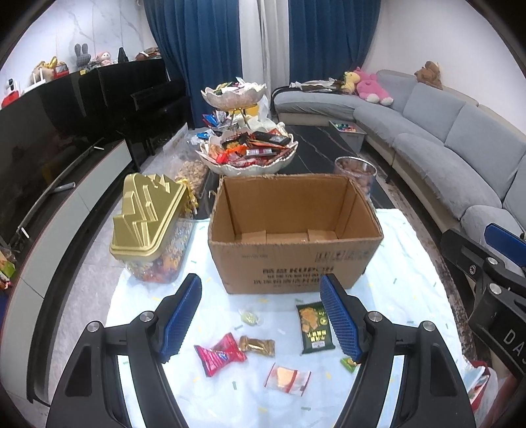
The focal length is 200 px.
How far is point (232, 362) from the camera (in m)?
0.256
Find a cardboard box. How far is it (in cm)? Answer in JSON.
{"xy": [278, 232], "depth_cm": 43.0}
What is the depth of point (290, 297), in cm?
33.6
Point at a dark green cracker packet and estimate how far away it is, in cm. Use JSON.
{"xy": [316, 336], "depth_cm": 27.1}
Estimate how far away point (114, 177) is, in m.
1.196
